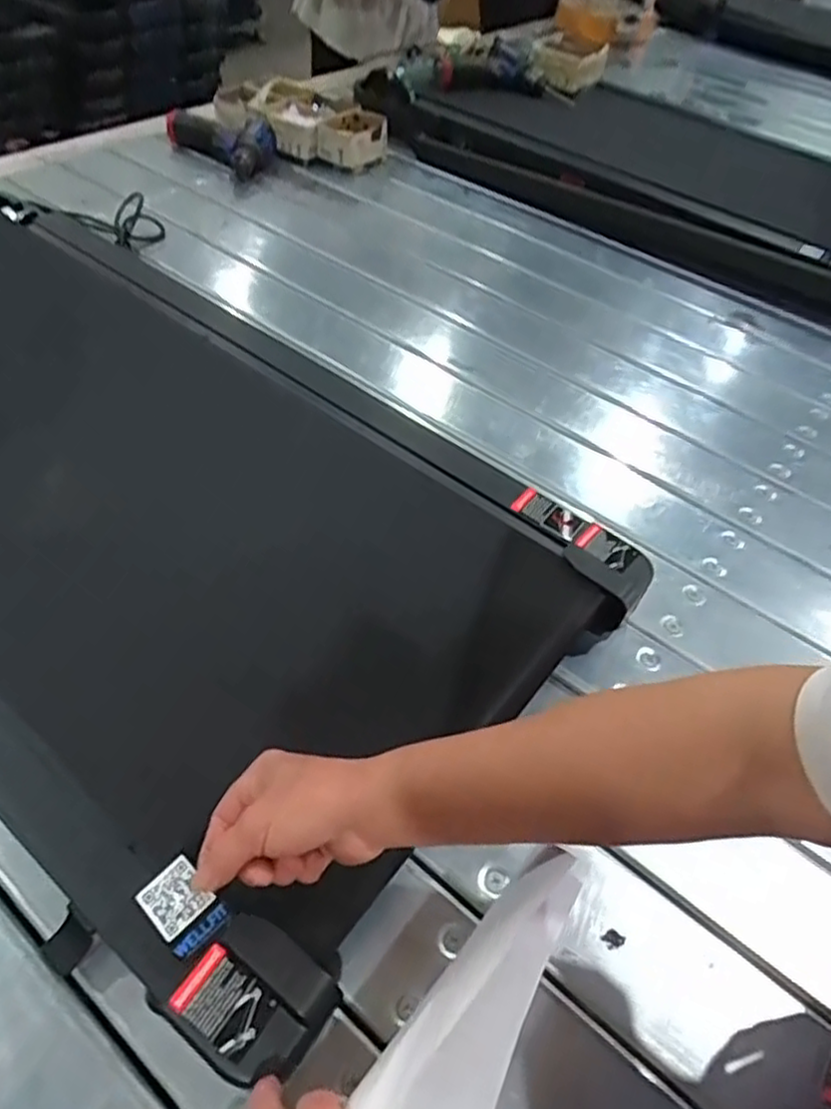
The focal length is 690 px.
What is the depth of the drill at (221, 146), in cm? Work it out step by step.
Opposite edges: (167, 136), (276, 147)
Actual size ≈ 20.3 cm
Size in the image = √((276 − 167)² + (147 − 136)²) = 110 px
Distance from the camera = focal length × actual size / size in the image = 690 × 20.3 / 110 = 127.3 cm
